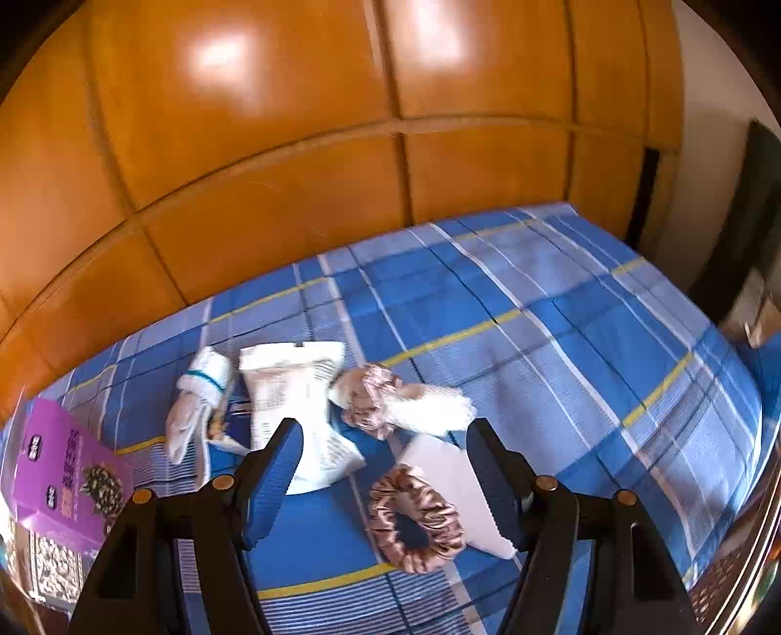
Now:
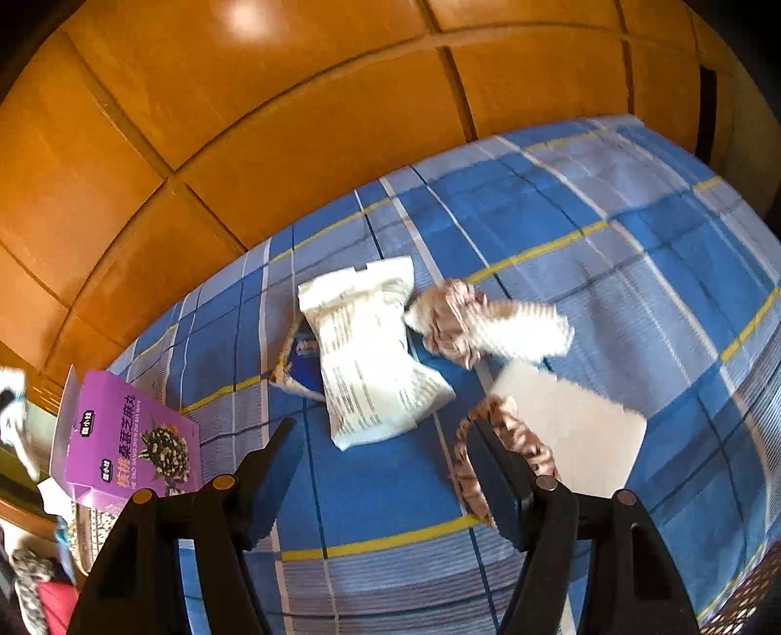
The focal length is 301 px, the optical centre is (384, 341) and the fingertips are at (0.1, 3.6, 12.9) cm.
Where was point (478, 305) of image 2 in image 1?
[391, 387]
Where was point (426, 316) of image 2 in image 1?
[346, 394]
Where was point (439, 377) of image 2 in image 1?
[353, 446]
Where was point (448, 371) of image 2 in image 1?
[362, 441]
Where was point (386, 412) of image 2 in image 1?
[306, 472]
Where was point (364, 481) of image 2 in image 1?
[288, 531]
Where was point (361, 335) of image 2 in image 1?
[292, 402]
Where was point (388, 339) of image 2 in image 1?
[314, 409]
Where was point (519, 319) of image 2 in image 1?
[426, 400]
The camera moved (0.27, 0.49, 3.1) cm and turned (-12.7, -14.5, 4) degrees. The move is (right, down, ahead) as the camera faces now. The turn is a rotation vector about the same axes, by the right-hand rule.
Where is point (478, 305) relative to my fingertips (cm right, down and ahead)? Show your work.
Match in image 1: (391, 387)
Lens distortion: too large to triangulate
Depth by eye ~ 17.6 cm
Right of the camera ~ 5.8 cm
Down from the camera ~ -2.2 cm
From the fingertips = (right, down, depth) - fingertips = (5.8, -2.2, 17.6) - (0.1, 3.6, 12.9) = (5.7, -5.8, 4.7) cm
Between the fingers? no
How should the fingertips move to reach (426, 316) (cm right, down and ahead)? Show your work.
Match in image 1: (346, 394)
Lens distortion: small
Corrected for the turn = (346, 394) rotated by (12.7, 14.5, -4) degrees = (424, 326)
Shift in y = 326 - 316 = 10 px
Pixels from centre = 326 - 341 = -15 px
Depth = (focal length * move down - pixels from centre * move ahead) / shift = (301 * 0.49 - (-15) * 3.1) / 10 = (147.49 - (-46.5)) / 10 = 193.99 / 10 = 19.4 cm
Right of the camera = (x - centre x) * depth / focal length = (426 - 384) * 19.4 / 301 = 2.7 cm
Down from the camera = (y - centre y) * depth / focal length = (316 - 341) * 19.4 / 301 = -1.6 cm
From the fingertips = (right, down, depth) - fingertips = (2.7, -1.6, 19.4) - (0.1, 3.6, 12.9) = (2.6, -5.2, 6.5) cm
Between the fingers? no
